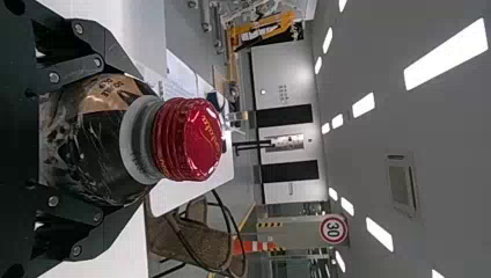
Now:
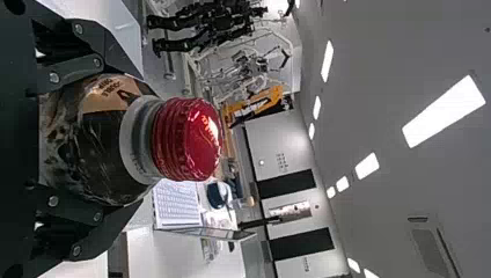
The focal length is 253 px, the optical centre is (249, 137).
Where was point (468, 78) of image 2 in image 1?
[480, 20]
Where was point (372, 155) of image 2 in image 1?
[370, 95]
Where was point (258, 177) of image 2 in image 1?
[258, 106]
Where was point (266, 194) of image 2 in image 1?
[264, 123]
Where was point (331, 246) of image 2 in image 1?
[317, 176]
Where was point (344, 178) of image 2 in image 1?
[340, 116]
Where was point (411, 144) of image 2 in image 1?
[409, 86]
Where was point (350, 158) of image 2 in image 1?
[349, 96]
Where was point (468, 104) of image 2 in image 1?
[471, 50]
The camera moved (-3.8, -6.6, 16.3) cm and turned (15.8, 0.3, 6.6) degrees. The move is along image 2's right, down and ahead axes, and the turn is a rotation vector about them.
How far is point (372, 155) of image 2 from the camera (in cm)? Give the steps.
Same point in image 1: (370, 95)
Lens distortion: small
Without the rotation = (370, 95) rotated by (-15.8, -0.3, -6.6) degrees = (365, 152)
Parallax in x = 365 - 372 = -7 px, too small to triangulate
Depth ≈ 437.6 cm
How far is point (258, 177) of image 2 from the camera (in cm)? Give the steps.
Same point in image 1: (258, 106)
Lens distortion: small
Without the rotation = (258, 106) rotated by (-15.8, -0.3, -6.6) degrees = (257, 175)
Parallax in y = 175 - 177 = -2 px, too small to triangulate
Depth ≈ 1006.8 cm
